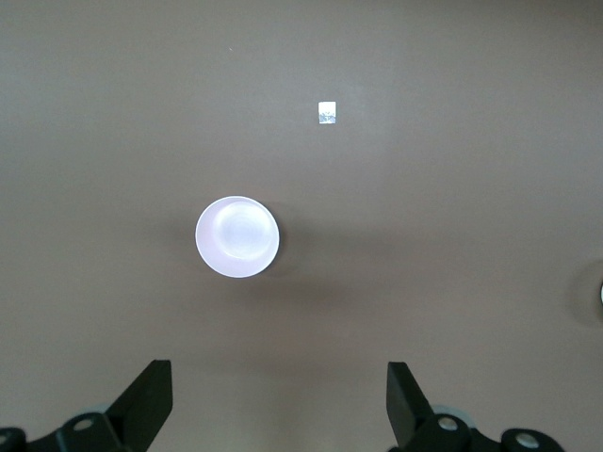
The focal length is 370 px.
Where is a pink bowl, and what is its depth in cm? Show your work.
Pixel: (236, 236)
Edge pixels: (207, 207), (267, 267)
Size in the image = sqrt((267 - 207)^2 + (267 - 207)^2) = 85 px
Actual size: about 12.8 cm
Distance = focal length * actual size / size in the image = 370 * 12.8 / 85 = 55.7 cm
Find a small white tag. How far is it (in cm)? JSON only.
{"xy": [326, 113], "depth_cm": 53.3}
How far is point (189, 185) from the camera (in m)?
0.557
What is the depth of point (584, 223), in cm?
56.1
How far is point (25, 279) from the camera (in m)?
0.589
